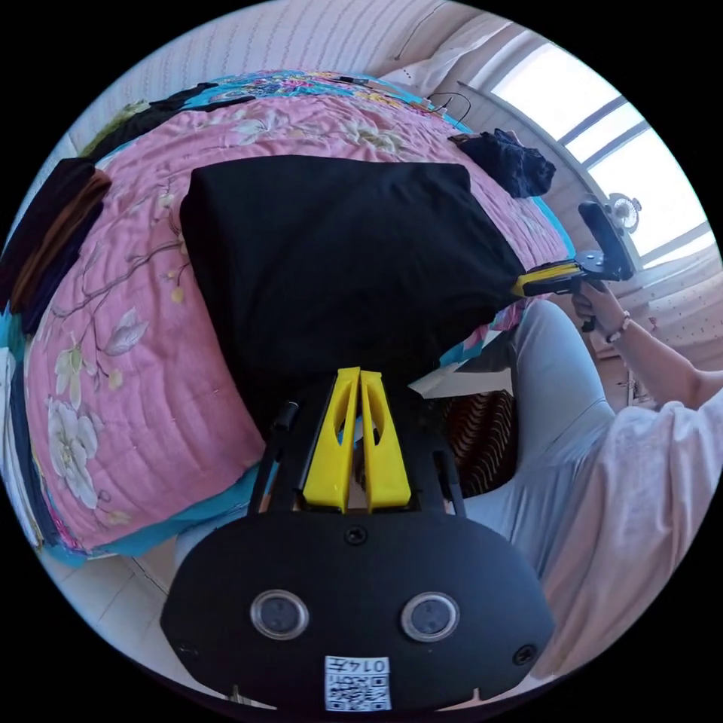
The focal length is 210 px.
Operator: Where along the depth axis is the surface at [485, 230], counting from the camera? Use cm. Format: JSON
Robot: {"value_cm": 28.2}
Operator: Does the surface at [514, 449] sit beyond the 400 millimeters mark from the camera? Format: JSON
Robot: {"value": false}
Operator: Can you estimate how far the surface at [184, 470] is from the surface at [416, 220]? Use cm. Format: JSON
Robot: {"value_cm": 36.9}
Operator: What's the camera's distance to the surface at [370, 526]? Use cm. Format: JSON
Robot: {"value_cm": 4.8}
